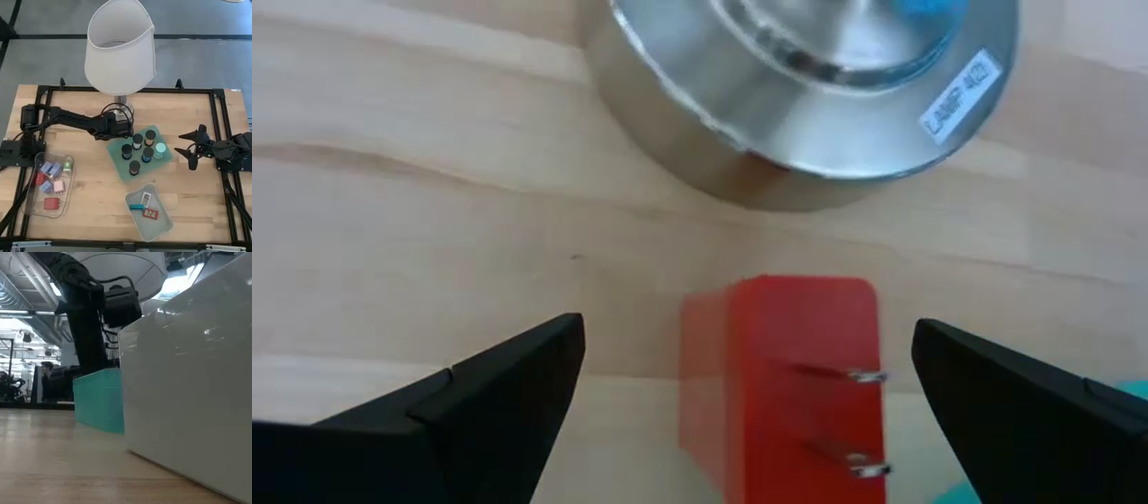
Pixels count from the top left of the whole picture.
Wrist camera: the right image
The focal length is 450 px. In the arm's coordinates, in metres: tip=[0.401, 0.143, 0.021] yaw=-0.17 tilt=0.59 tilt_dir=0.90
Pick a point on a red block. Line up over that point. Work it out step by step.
Red block: at (791, 372)
Going straight down, the gripper lands at: (745, 335)
Error right in the picture ≈ -0.004 m
Error up in the picture ≈ -0.006 m
Picture right, in the arm's axes = (cos(yaw), sin(yaw)) = (cos(-0.17), sin(-0.17)) = (0.986, -0.169)
Picture up, in the arm's axes = (-sin(yaw), cos(yaw)) = (0.169, 0.986)
Move = error right · picture right + error up · picture up = -0.004 · (0.986, -0.169) + (-0.006) · (0.169, 0.986) = (-0.005, -0.005) m
Goal = tip + move = (0.401, 0.143) + (-0.005, -0.005) = (0.396, 0.138) m
Distance to move = √((-0.005)² + (-0.005)²) = 0.007 m
Lined up before the move (within 0.02 m)? 0.007 < 0.02, so yes
